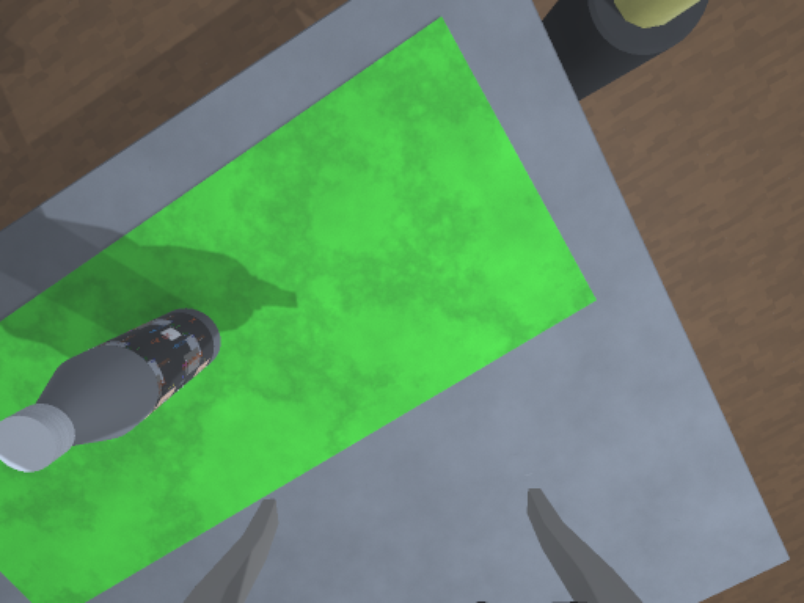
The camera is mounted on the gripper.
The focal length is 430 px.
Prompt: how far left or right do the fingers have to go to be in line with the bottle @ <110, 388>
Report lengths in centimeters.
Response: Just about 16.3 cm to the left.

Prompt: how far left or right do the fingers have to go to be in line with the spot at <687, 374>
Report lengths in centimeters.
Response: Just about 26.5 cm to the right.

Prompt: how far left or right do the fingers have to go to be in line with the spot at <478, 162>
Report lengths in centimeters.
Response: Just about 6.6 cm to the right.

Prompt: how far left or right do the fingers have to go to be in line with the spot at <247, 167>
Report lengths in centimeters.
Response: Just about 11.9 cm to the left.

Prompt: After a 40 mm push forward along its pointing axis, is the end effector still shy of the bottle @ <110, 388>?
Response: Yes

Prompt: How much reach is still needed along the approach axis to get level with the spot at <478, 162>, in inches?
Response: 9.1 in more.

